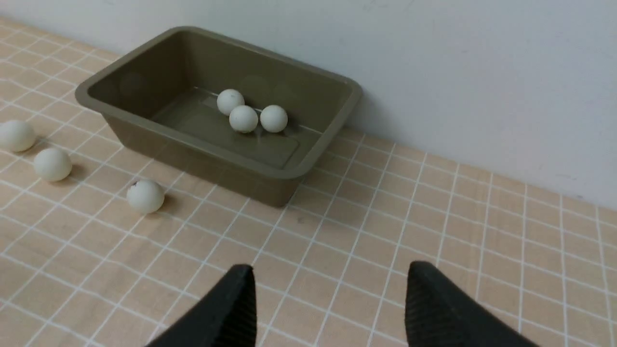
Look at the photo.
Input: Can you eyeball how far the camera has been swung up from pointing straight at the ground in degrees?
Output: Approx. 47 deg
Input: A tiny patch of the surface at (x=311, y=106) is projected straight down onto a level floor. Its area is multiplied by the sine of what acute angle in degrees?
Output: Approx. 5 deg
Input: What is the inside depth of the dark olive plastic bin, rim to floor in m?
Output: Approx. 0.09 m
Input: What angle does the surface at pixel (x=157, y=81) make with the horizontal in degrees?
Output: Approx. 83 deg
